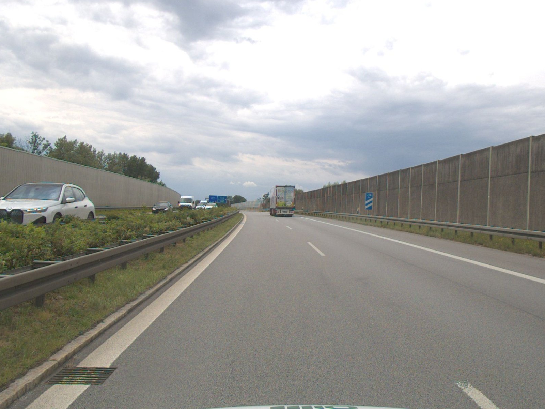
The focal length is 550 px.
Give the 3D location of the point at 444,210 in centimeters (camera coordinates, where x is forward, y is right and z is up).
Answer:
(3286, 1032, -35)

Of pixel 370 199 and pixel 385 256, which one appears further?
pixel 370 199

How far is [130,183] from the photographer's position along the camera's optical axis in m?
75.2

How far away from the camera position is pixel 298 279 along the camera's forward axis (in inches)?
444

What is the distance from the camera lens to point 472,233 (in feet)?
78.9

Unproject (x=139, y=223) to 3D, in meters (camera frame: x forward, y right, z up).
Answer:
(14.06, -3.39, -0.47)

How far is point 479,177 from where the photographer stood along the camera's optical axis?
27600 millimetres

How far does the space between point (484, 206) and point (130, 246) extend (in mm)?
20688

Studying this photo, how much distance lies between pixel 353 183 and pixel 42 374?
6003cm

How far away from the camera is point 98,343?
6075 millimetres

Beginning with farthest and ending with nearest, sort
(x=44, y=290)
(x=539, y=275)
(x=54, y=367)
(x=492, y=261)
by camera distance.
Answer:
(x=492, y=261), (x=539, y=275), (x=44, y=290), (x=54, y=367)

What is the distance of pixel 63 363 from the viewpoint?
520cm

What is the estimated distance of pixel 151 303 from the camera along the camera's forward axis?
28.0 ft

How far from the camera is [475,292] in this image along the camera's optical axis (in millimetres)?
9597

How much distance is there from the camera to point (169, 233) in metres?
15.0

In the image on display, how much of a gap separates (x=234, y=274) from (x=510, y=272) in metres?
6.33

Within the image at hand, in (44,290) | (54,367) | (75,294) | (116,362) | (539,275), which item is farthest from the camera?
(539,275)

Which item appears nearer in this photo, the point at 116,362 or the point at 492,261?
the point at 116,362

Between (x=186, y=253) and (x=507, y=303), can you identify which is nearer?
(x=507, y=303)

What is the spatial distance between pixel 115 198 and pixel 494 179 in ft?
165

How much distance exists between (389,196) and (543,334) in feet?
134

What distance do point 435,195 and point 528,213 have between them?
12.3 meters

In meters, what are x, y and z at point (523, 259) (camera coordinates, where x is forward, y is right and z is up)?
(15.61, 7.19, -1.51)
